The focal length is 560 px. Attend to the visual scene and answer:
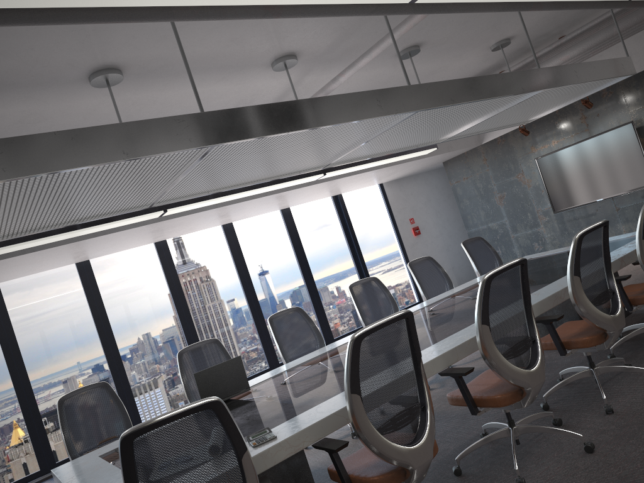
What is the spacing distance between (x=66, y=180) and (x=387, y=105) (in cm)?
209

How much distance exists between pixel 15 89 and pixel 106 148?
1.77 metres

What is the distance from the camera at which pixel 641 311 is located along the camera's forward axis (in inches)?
219

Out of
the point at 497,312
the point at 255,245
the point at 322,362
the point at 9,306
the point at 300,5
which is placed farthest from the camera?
the point at 255,245

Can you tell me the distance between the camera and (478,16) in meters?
5.71

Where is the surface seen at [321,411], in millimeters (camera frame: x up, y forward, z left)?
(-898, 2944, 2)

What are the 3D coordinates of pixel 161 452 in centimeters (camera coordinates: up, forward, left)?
(-80, 212, 61)

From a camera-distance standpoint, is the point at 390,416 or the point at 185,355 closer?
the point at 390,416

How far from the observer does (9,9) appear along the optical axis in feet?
7.16

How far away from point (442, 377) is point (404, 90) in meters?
3.02

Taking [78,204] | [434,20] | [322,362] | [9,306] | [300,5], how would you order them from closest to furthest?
[300,5] → [78,204] → [322,362] → [434,20] → [9,306]

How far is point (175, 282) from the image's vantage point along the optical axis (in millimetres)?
8470

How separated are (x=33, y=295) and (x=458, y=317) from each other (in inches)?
229

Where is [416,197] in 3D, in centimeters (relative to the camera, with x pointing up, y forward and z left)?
(91, 1139, -193)

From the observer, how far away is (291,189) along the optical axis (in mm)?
7604

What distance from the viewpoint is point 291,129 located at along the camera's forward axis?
335cm

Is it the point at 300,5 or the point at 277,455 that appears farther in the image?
the point at 300,5

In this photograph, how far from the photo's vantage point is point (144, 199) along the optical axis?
395 cm

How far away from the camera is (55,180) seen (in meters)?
2.80

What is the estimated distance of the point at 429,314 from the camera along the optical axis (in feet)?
16.1

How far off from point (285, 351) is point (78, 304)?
3.95 metres

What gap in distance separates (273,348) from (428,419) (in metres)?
6.59

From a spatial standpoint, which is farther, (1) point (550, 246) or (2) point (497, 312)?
(1) point (550, 246)
